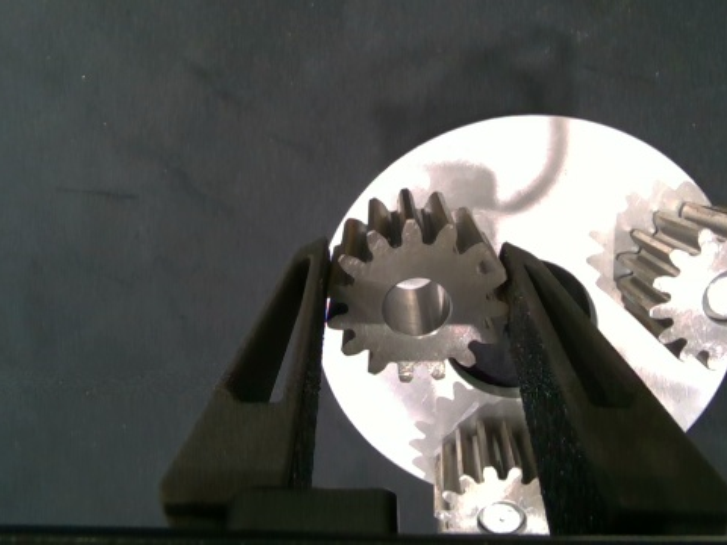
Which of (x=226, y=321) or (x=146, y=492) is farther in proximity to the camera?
(x=146, y=492)

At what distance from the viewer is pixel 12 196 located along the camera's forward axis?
0.182m

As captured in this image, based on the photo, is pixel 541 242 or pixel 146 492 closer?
pixel 541 242

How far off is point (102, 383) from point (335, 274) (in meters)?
0.140

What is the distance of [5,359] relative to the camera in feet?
0.664

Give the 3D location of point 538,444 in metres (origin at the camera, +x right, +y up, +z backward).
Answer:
(0.034, -0.033, -0.094)

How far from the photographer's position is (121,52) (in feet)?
0.534

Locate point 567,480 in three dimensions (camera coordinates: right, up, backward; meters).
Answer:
(0.033, -0.033, -0.077)

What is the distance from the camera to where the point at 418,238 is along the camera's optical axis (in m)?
0.104

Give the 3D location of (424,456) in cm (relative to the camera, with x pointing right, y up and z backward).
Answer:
(2.3, -6.8, -18.0)

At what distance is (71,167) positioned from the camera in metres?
0.176

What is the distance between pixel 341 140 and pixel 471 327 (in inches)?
3.18

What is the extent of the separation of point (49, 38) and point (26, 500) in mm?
196

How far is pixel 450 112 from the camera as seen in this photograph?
155mm

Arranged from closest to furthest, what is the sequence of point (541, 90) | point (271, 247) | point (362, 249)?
point (362, 249) → point (541, 90) → point (271, 247)

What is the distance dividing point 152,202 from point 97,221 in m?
0.024

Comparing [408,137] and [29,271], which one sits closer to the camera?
[408,137]

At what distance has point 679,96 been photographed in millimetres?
146

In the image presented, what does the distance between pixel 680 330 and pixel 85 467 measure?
229 mm

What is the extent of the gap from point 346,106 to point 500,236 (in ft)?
0.212

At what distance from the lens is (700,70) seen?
5.65 inches

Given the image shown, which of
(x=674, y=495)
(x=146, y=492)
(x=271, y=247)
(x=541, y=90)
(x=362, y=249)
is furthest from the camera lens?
(x=146, y=492)

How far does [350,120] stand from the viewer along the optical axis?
159 mm
